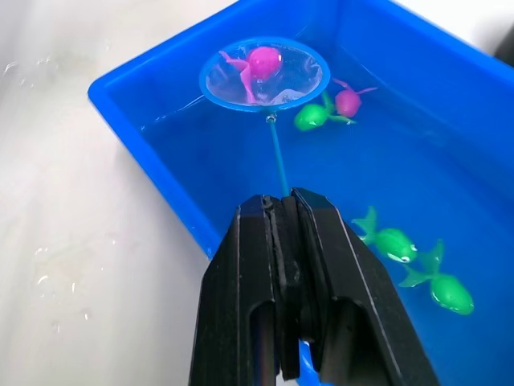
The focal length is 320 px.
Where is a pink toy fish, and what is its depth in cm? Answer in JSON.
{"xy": [348, 102], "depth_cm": 21.9}
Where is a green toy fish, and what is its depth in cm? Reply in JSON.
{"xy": [313, 116], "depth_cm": 21.2}
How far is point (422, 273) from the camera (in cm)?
17.2
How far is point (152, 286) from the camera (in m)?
0.20
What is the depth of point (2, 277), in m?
0.22
